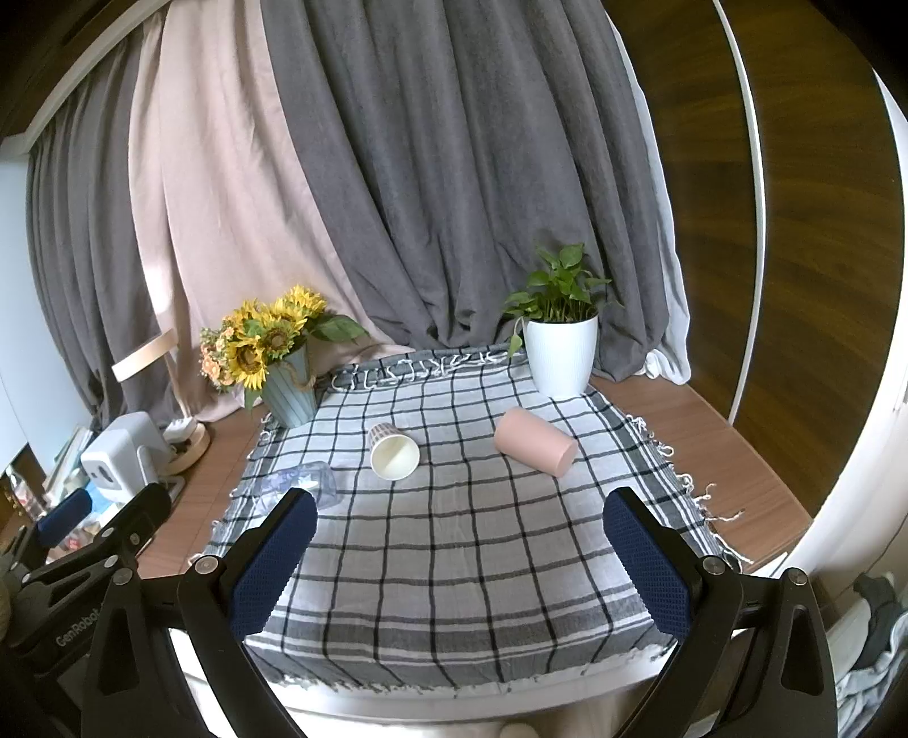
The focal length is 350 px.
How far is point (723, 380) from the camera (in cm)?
48.9
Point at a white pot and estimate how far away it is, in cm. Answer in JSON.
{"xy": [559, 349], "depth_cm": 57.4}
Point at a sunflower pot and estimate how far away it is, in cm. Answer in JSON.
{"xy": [288, 393], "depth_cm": 63.7}
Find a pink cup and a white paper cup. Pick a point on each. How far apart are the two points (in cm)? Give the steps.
Pink cup: pixel (525, 436), depth ≈ 47.1 cm
White paper cup: pixel (395, 452), depth ≈ 50.3 cm
Difference in the image plane ≈ 18.6 cm
Depth difference = 50.3 − 47.1 = 3.2 cm
Total distance = √(difference in the image plane² + depth difference²) = √(18.6² + 3.2²) = 18.9 cm
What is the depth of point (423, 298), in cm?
72.1
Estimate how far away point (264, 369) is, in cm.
51.7
